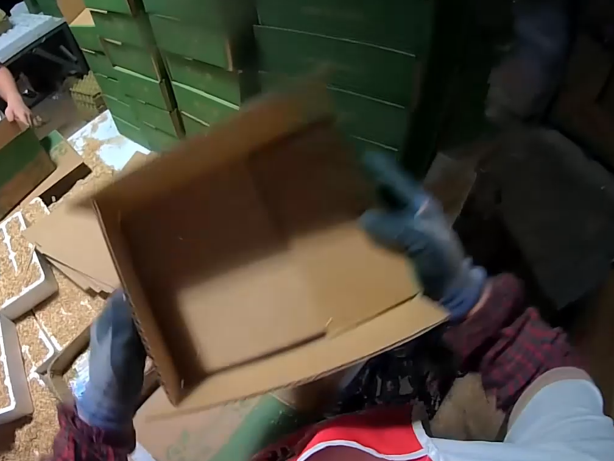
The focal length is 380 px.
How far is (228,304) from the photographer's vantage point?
0.340 m

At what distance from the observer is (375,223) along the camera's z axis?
326mm

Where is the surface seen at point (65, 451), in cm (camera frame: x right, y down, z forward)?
(-21.6, 22.8, 26.3)

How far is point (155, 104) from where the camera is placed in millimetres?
791

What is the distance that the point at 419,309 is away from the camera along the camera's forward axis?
0.339 metres

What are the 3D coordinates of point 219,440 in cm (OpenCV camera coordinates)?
(-14.0, 40.5, 62.1)

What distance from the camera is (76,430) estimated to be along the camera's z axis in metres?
0.267

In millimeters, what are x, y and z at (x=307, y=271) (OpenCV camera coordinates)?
(1, 37, 342)

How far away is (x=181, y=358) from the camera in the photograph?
33.8 cm

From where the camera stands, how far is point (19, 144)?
2.745 feet

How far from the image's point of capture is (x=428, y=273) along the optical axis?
0.329m

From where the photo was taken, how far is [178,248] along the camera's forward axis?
1.126 ft
